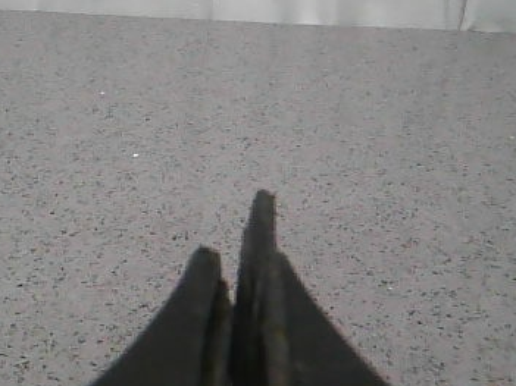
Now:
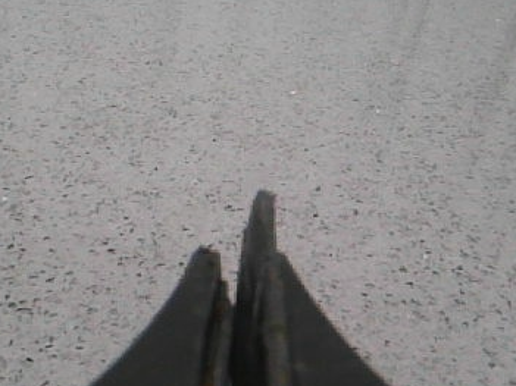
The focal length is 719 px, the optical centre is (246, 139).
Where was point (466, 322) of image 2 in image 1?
out of view
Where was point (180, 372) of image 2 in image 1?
on the gripper
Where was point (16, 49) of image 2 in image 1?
[55, 232]
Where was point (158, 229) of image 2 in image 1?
out of view
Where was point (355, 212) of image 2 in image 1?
out of view
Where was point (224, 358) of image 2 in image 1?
on the gripper
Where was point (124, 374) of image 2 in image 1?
on the gripper
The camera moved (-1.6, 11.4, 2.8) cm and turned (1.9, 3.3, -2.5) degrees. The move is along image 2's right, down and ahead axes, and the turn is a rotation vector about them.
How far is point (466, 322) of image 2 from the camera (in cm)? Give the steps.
Same point in image 1: out of view, so can't triangulate
Depth ~ 23.1 cm
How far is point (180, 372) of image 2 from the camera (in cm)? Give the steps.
Same point in image 1: it moves with the camera, so can't triangulate
Depth ~ 8.0 cm
